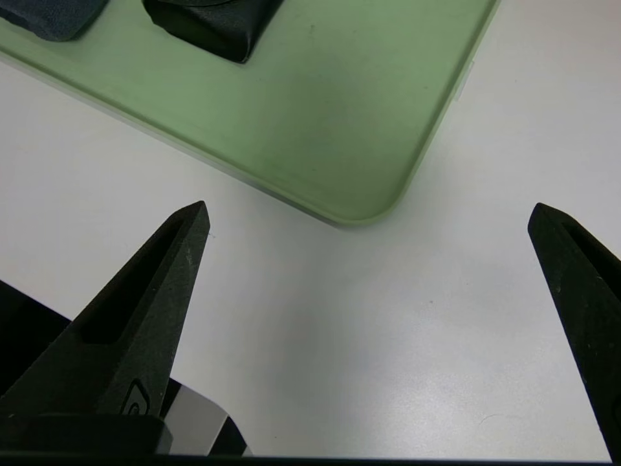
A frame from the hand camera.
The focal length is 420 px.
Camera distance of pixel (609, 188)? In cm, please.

26.2 cm.

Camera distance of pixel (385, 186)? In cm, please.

27.8 cm.

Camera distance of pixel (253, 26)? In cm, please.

28.0 cm.

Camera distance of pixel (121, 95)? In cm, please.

30.6 cm.

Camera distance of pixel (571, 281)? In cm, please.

9.2 cm.

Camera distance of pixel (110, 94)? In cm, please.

30.7 cm.

